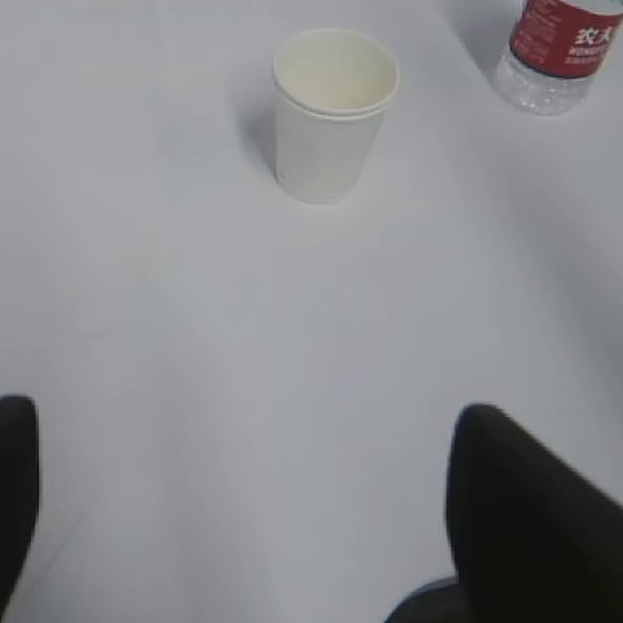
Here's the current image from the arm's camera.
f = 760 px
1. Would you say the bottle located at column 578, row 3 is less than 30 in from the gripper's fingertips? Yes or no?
yes
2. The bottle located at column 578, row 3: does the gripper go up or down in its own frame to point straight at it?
up
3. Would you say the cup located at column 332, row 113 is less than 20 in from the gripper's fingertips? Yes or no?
yes
